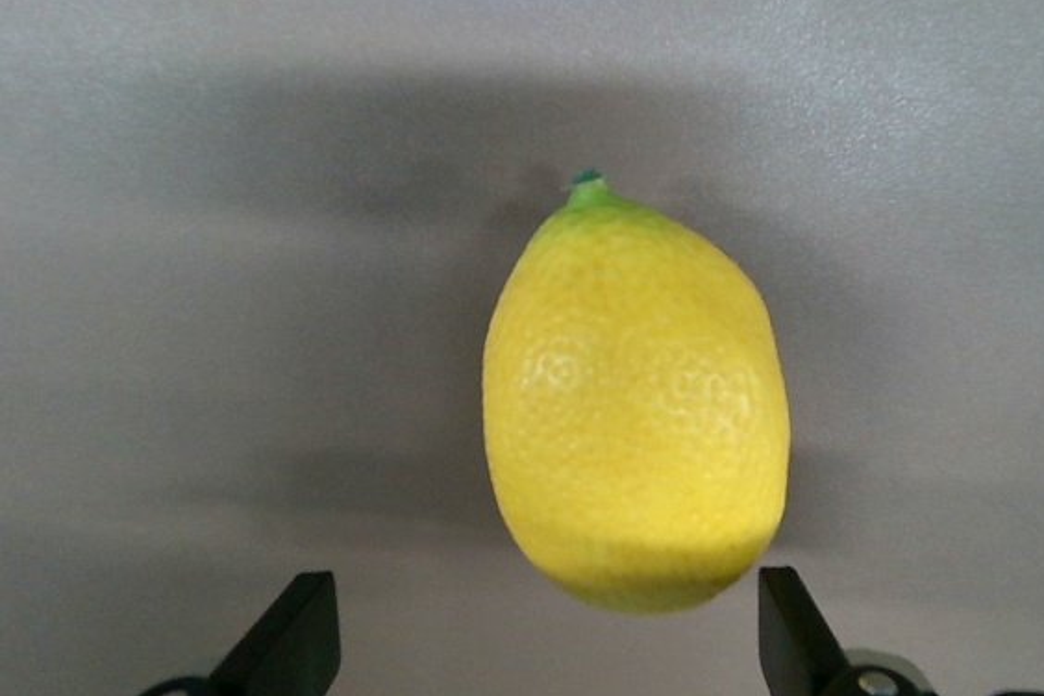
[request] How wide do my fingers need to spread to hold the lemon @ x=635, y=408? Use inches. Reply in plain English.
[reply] From the image, the width of the lemon @ x=635, y=408 is estimated at 2.6 in.
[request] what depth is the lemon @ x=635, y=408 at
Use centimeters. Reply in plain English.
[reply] Measured from the camera, the lemon @ x=635, y=408 is 12.2 cm away.
